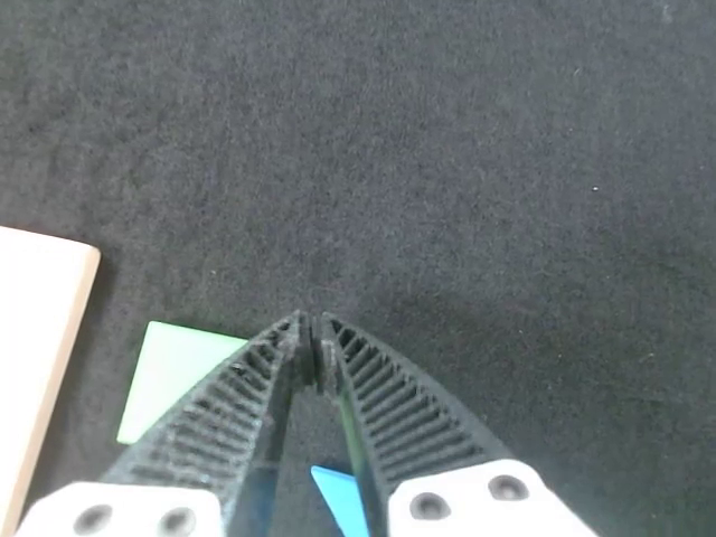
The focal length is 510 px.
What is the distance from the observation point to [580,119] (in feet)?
0.615

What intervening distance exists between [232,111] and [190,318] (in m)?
0.073

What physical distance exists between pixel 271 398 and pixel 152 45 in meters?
0.143

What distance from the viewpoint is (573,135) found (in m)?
0.186

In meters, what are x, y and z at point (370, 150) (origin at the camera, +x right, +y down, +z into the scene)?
(0.007, -0.039, 0.179)

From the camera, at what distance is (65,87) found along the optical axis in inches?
6.92

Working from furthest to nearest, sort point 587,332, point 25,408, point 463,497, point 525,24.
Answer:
point 525,24, point 587,332, point 25,408, point 463,497

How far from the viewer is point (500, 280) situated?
0.563 ft

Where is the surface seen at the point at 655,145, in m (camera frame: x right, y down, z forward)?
(0.111, -0.042, 0.187)

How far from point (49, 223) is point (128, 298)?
0.036 metres

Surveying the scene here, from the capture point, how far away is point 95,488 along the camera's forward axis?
0.076 m

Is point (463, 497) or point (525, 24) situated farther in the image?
point (525, 24)

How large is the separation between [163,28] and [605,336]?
0.187m

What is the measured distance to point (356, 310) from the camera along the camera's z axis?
166mm

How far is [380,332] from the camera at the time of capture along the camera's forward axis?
0.540ft

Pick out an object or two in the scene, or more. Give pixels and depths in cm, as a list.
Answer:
- green square [179,364]: 15.2 cm

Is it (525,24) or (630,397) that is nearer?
(630,397)

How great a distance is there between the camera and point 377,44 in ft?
0.616
